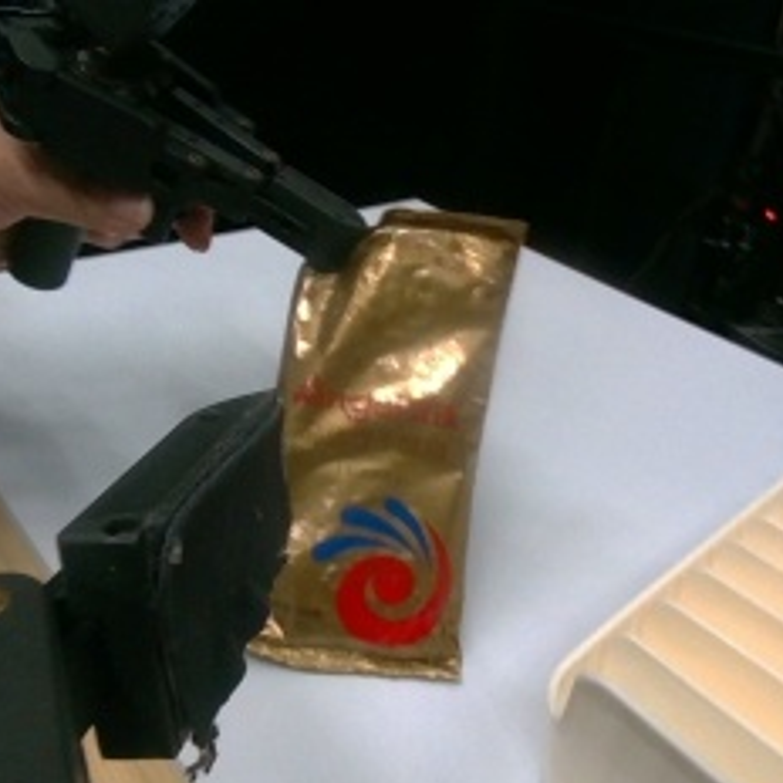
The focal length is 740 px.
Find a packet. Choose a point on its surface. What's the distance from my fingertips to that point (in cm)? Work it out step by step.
Where the fingertips would meet: pixel (535, 461), depth ≈ 11.2 cm
Packet: pixel (396, 318), depth ≈ 29.1 cm
Ahead = object depth − fingertip depth = 29.1 − 11.2 = 17.9 cm
Right of the fingertips ≈ -4.1 cm
Down from the fingertips ≈ -4.3 cm
Distance = √(ahead² + right² + down²) = √(17.9² + (-4.1)² + (-4.3)²) = 18.9 cm
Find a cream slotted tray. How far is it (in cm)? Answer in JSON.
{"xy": [730, 703], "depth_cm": 24.5}
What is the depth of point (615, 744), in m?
0.204
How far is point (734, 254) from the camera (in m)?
1.970
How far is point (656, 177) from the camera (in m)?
1.638
